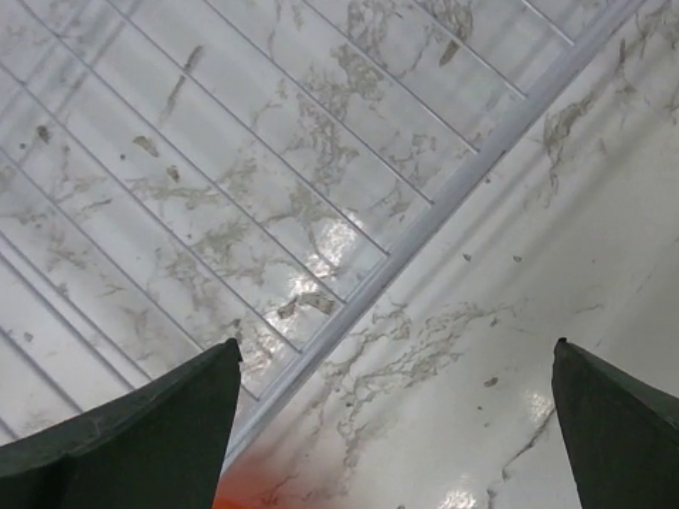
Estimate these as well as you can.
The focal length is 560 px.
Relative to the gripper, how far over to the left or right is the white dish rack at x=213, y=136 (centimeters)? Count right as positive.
-9.2

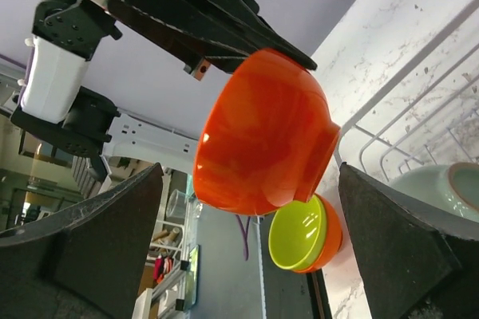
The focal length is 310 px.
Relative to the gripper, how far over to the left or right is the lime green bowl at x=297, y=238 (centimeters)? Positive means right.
6.6

